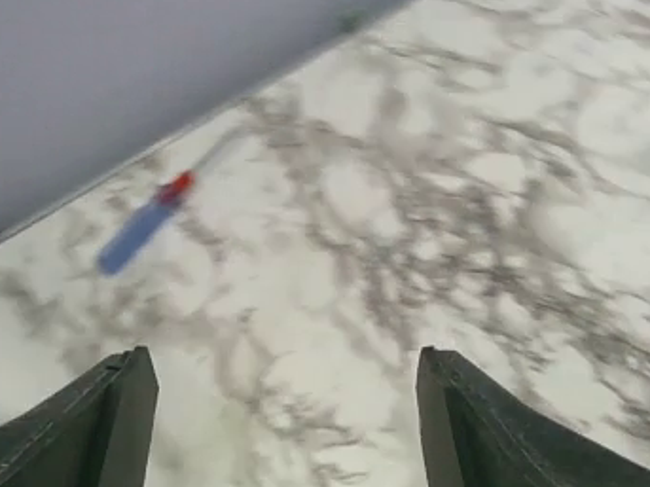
Compared with the point at (x=628, y=207), the point at (x=69, y=95) is farther from the lens by 16.6 cm.
Compared with the point at (x=580, y=230), the point at (x=107, y=21) is farther from the lens by 15.1 cm.
The camera is separated from the point at (x=465, y=107) by 68.7 cm.
The image puts the point at (x=116, y=209) at a depth of 70.8 cm.
